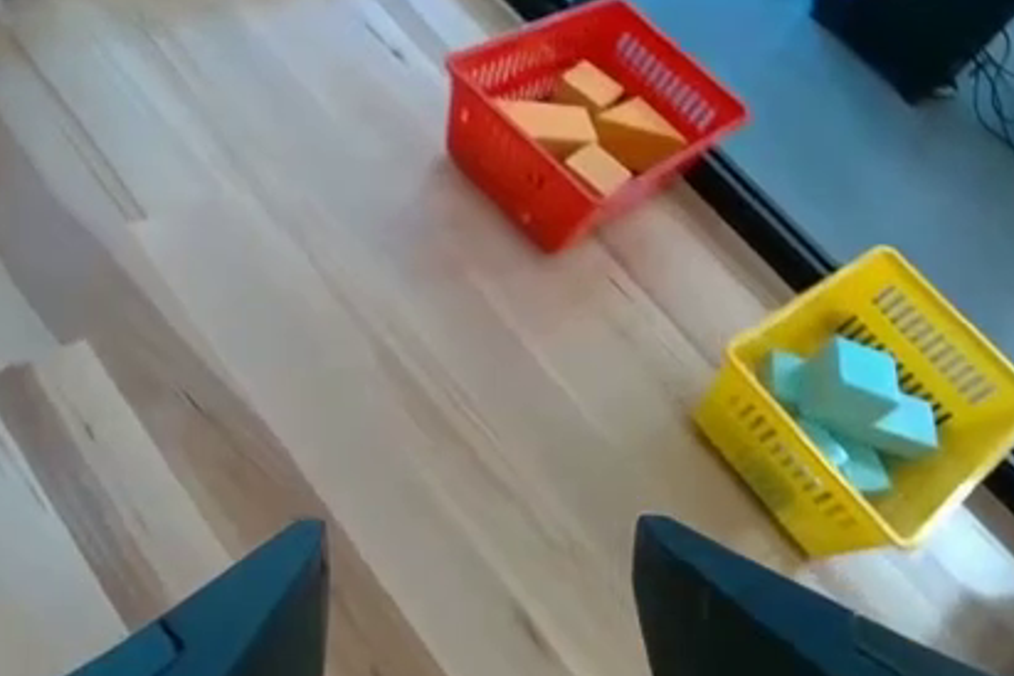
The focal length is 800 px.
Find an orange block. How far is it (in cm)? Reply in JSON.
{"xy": [637, 136], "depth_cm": 45.8}
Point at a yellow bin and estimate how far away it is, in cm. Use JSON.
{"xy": [874, 304], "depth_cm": 43.6}
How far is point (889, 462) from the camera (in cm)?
40.9
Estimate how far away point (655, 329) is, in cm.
43.4
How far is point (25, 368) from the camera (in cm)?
32.5
